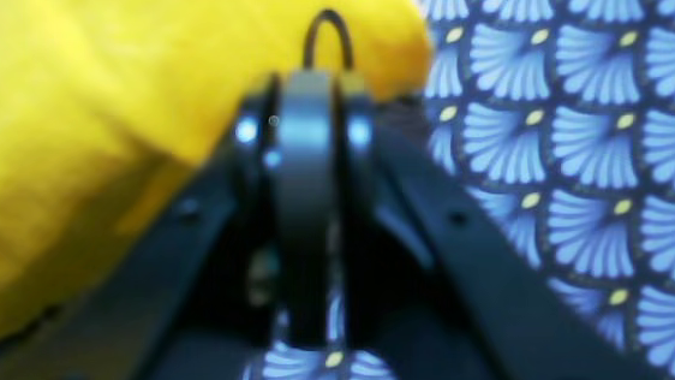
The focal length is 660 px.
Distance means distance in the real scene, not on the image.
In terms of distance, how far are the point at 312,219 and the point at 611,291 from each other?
0.145m

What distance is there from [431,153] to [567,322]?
6.09 inches

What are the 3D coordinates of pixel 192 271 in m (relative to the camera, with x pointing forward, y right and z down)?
(0.075, -0.016, 0.009)

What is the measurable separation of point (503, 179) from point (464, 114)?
0.99 inches

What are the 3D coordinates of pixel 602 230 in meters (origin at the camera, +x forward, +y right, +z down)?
(0.208, 0.083, 0.012)

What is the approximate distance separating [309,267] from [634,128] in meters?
0.155

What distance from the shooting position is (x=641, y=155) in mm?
210

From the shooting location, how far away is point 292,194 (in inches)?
3.66

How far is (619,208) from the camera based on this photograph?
0.208 meters

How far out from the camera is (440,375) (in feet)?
0.259

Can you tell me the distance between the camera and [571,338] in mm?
65

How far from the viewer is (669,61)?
21.3 centimetres

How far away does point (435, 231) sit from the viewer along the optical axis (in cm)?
8.1

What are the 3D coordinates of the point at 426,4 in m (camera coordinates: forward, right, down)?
(0.226, 0.031, -0.064)

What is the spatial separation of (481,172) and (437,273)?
144 millimetres

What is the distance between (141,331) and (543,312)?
1.61 inches

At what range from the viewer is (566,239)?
20.9 cm

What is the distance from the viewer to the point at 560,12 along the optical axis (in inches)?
8.65
